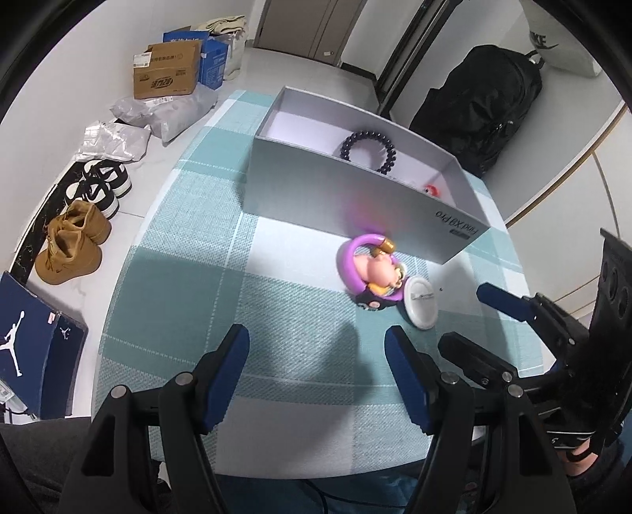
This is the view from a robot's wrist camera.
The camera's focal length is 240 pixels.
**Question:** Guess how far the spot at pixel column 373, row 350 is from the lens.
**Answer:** 145 millimeters

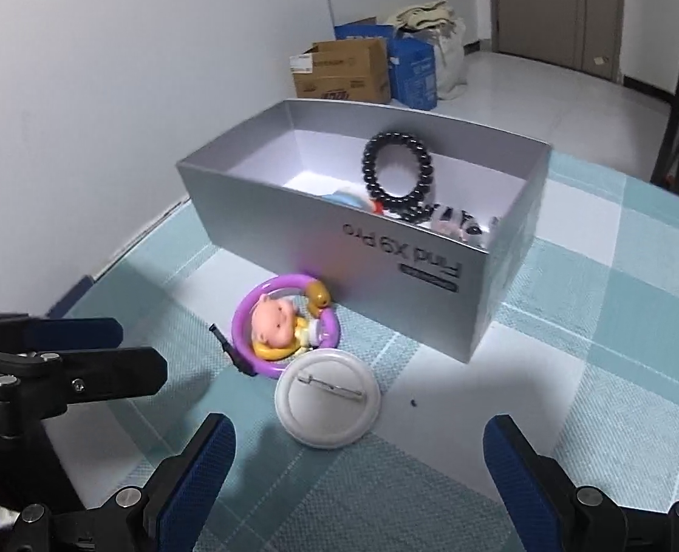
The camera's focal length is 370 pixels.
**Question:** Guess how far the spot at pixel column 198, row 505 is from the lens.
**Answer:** 75 millimeters

